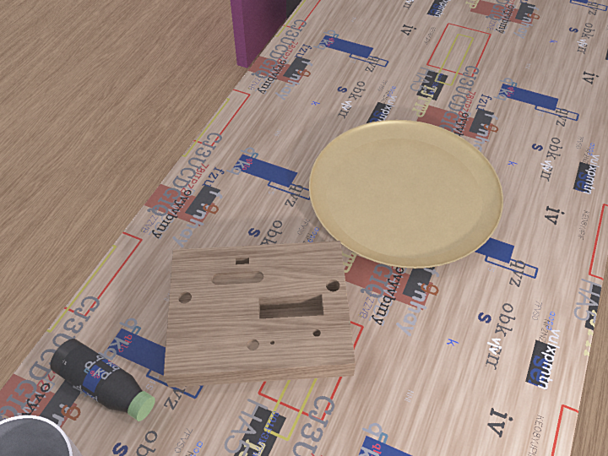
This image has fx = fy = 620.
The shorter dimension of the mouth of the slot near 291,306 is 29 mm.
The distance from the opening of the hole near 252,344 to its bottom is 5 mm.
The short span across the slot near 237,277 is 17 mm.
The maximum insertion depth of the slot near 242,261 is 14 mm.
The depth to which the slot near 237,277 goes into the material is 5 mm.
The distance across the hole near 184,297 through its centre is 17 mm.
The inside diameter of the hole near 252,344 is 14 mm.
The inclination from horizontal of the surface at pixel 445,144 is 24 deg.
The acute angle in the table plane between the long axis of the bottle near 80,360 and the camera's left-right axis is 32 deg.
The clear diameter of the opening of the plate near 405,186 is 272 mm.
